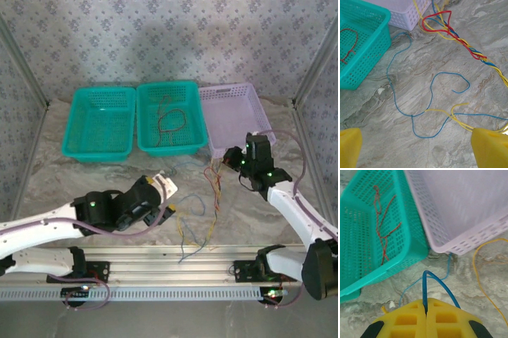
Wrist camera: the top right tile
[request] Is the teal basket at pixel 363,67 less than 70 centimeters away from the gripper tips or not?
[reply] Yes
